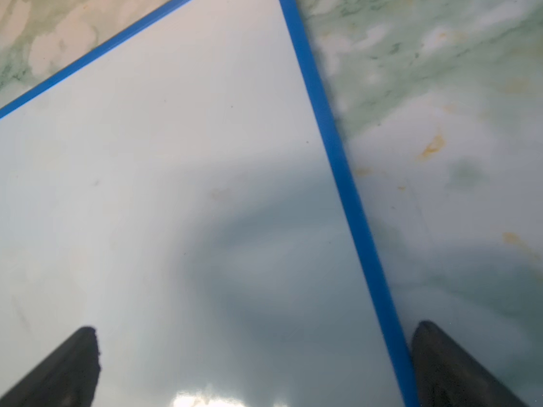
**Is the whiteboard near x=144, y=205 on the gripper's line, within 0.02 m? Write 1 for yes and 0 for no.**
0

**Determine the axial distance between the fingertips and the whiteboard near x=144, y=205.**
The whiteboard near x=144, y=205: 5.9 cm.

